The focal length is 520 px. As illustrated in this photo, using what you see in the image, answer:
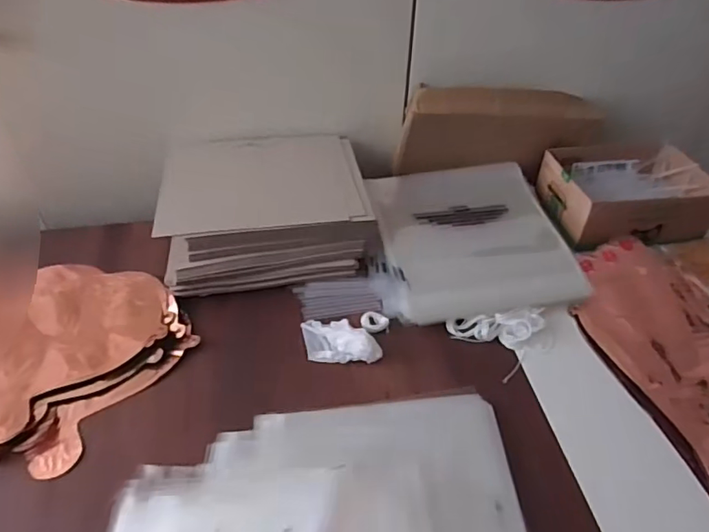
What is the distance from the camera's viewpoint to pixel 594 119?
2.004 ft

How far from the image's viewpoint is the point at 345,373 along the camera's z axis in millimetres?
491

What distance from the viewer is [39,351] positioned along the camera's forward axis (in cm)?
50.0

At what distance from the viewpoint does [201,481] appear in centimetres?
41.8

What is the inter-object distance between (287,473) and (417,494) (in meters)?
0.103

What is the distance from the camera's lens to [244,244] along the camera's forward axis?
21.74 inches

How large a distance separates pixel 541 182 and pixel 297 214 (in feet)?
1.068

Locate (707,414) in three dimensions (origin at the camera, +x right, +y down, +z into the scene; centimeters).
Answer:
(32.6, 13.7, 45.6)

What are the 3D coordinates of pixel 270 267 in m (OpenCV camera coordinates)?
(-0.089, 0.002, 0.560)

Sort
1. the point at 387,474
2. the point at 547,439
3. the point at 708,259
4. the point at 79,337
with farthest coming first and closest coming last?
the point at 708,259 > the point at 79,337 > the point at 547,439 > the point at 387,474

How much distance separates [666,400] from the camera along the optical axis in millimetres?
463

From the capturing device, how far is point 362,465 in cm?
40.2

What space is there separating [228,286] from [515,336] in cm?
30.1

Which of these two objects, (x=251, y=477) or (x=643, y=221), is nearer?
(x=251, y=477)

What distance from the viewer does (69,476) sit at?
42.4 cm

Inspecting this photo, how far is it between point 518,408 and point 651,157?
421 mm

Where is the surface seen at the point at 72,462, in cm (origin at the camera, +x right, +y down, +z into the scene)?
(-22.6, 15.8, 43.3)

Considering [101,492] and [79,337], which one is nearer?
[101,492]

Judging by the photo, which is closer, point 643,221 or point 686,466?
point 686,466

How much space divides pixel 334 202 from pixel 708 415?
0.421 metres

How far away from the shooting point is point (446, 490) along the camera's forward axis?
1.304 ft

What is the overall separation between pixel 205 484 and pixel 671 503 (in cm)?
39.7

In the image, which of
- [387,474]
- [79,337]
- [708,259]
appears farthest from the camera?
[708,259]
